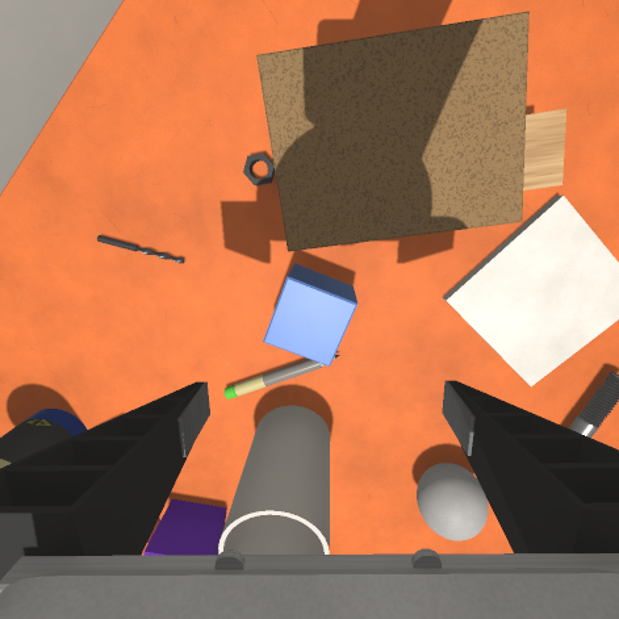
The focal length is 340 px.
Determine whether the gripper is lined up with the box at (x=400, y=132) to a tolerance of 1.7 inches. Answer yes or no.

No.

Determine whether the gripper is lined up with the pen to a tolerance of 1.4 inches. Answer yes or no.

No.

Determine whether the gripper is lined up with the mug to a tolerance of 2 inches. Answer yes or no.

No.

Determine whether the gripper is lined up with the block at (x=312, y=314) to a tolerance of 0.9 inches. Answer yes or no.

Yes.

Sideways and up-down adjustment to point the claw at the nut? A rough figure will do.

For the TCP to aim directly at the nut, the required in-plane correction is 2 inches left and 4 inches up.

